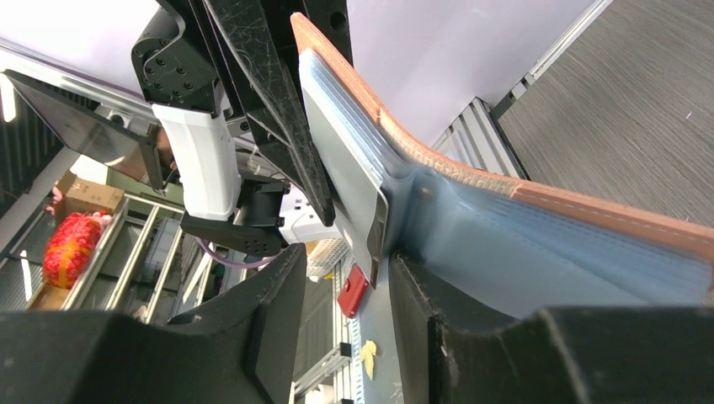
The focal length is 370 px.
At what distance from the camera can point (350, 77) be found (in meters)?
0.107

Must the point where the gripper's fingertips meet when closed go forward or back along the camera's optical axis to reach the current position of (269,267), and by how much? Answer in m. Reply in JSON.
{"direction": "back", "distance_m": 0.036}

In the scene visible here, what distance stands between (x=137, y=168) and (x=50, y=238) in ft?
12.347

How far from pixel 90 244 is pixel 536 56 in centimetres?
393.0

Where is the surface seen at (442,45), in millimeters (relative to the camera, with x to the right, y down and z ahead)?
(152, -273, 612)

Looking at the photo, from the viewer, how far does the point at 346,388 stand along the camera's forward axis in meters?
0.760

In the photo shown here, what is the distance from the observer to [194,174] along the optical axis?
0.374m

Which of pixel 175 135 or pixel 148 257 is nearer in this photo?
pixel 175 135

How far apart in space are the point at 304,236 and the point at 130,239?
400.9 cm

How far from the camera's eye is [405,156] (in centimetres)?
9.7

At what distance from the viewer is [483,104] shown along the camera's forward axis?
0.681 meters

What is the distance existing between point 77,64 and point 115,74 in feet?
0.192

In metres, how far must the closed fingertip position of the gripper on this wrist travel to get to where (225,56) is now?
0.110

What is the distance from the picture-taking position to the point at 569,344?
0.032 meters

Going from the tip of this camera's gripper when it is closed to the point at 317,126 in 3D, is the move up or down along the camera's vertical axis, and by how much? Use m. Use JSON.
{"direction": "up", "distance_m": 0.046}

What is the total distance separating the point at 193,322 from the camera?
0.069 meters

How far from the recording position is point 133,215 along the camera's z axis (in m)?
3.873

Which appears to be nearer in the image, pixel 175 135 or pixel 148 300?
pixel 175 135

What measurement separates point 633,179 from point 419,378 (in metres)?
0.423

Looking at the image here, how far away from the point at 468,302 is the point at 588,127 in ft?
1.552

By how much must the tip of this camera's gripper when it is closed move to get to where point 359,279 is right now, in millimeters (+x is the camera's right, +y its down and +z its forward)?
(19, 144, 664)

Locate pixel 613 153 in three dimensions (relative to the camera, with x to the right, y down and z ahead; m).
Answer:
(0.300, -0.061, 0.415)

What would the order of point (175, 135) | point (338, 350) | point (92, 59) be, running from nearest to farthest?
point (175, 135) < point (92, 59) < point (338, 350)

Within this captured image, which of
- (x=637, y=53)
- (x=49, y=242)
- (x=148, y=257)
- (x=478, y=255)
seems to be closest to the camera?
(x=478, y=255)

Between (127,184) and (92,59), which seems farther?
(127,184)

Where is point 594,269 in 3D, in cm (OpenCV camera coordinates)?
(6.5, 1.7, 9.7)

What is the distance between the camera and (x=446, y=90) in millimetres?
675
